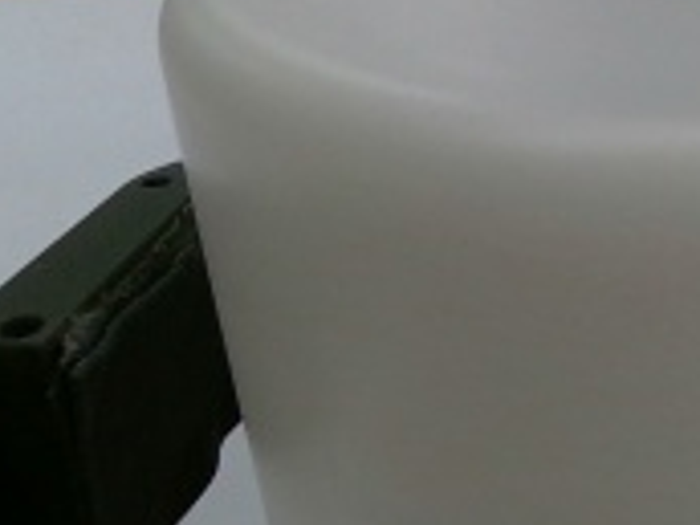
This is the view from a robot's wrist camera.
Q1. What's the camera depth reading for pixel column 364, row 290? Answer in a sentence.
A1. Its depth is about 0.057m.

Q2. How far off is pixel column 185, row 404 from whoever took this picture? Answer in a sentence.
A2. The camera is 0.086m from pixel column 185, row 404.

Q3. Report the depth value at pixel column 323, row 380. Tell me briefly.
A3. 0.065m or so.

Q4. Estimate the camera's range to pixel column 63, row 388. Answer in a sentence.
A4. The depth is 0.074m.

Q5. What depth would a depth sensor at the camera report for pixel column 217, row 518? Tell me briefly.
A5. About 0.203m.

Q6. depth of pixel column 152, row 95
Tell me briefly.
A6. Looks like 0.336m.

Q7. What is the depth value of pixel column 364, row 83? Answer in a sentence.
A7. It's about 0.053m away.

